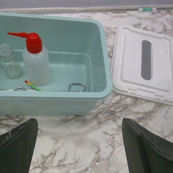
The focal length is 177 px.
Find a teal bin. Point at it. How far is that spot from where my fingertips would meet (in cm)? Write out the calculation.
Where the fingertips would meet: at (80, 122), depth ≈ 14.9 cm
Teal bin: at (101, 49), depth ≈ 39.1 cm
Ahead = object depth - fingertip depth = 39.1 - 14.9 = 24.2 cm
Right of the fingertips ≈ 3.3 cm
Down from the fingertips ≈ -13.1 cm
Total distance = √(ahead² + right² + down²) = √(24.2² + 3.3² + (-13.1)²) = 27.7 cm
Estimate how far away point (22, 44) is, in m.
0.45
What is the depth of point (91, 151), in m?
0.42
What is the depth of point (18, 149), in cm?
10.6
